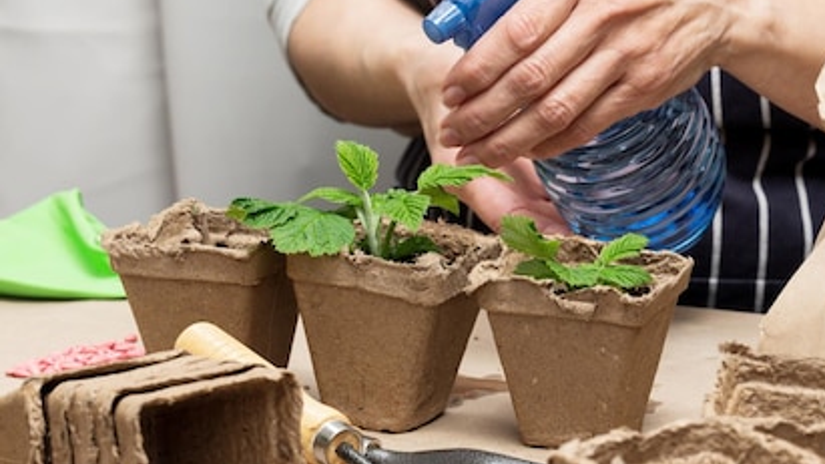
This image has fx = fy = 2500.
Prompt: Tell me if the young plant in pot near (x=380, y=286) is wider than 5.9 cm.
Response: Yes

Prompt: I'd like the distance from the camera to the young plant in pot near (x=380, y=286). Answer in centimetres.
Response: The distance between the lens and the young plant in pot near (x=380, y=286) is 96.4 cm.

